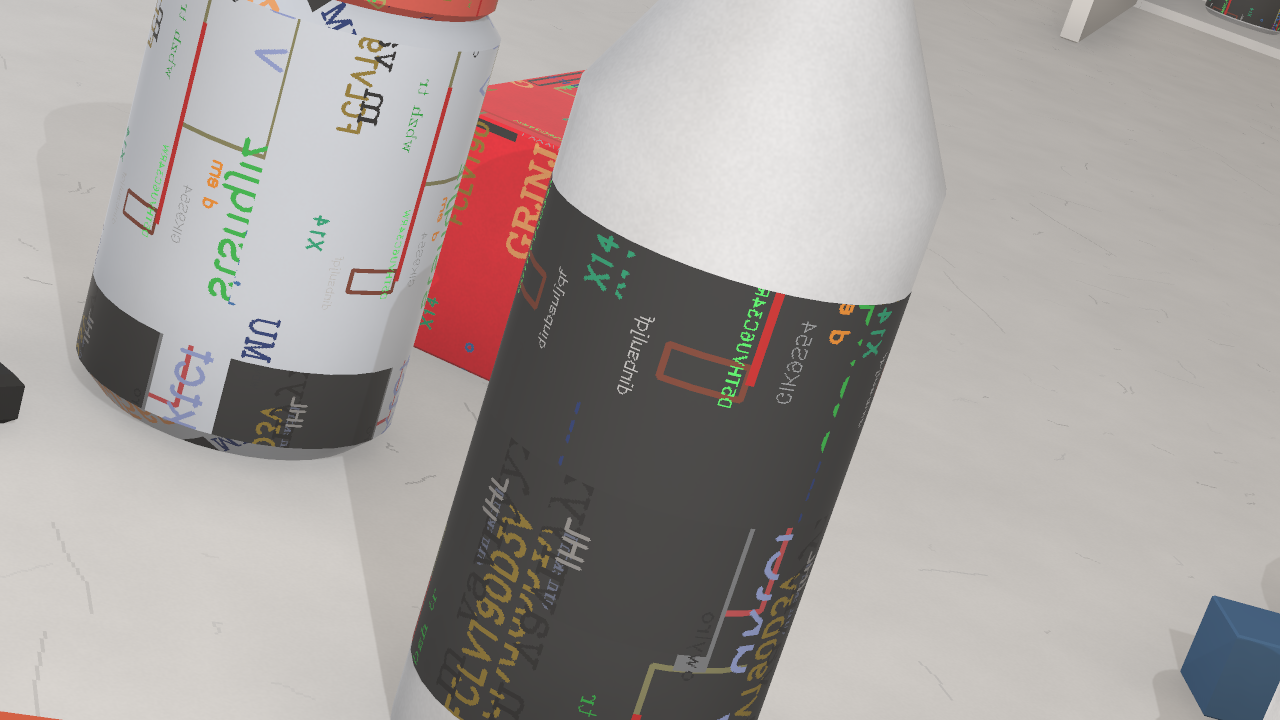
Operator: Who's farther from the camera here, the spot at pixel (x=16, y=19) or the spot at pixel (x=339, y=365)? Return JSON.
Robot: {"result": "spot at pixel (x=16, y=19)"}
Operator: Estimate how far the spot at pixel (x=339, y=365) lies from the spot at pixel (x=540, y=607) in the physical scene. (Unit: centimeters) Return JSON.
Robot: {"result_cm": 13.8}
Operator: Can you tell me whether the spot at pixel (x=502, y=654) or the spot at pixel (x=331, y=89) is closer to the camera? Return JSON.
Robot: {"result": "spot at pixel (x=502, y=654)"}
Operator: How much more distant from the viewpoint is the spot at pixel (x=816, y=588) than the spot at pixel (x=540, y=607)? (Unit: centimeters) Return JSON.
Robot: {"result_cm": 15.6}
